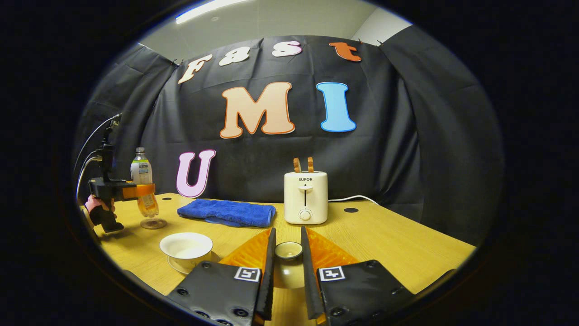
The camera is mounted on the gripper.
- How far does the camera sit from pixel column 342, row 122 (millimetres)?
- 600 millimetres
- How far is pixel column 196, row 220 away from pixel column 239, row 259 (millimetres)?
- 426 millimetres
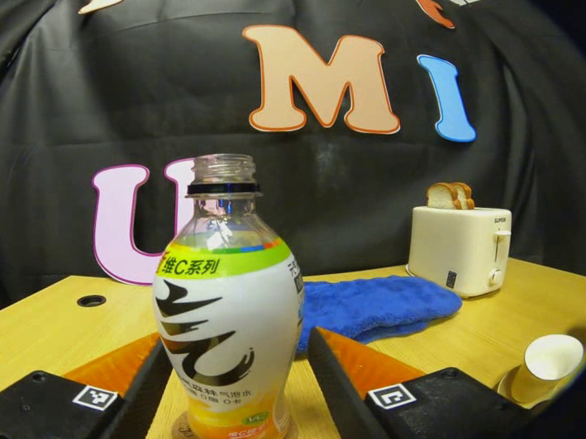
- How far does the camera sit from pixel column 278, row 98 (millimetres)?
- 506 millimetres
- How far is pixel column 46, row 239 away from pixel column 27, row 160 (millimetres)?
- 238 millimetres
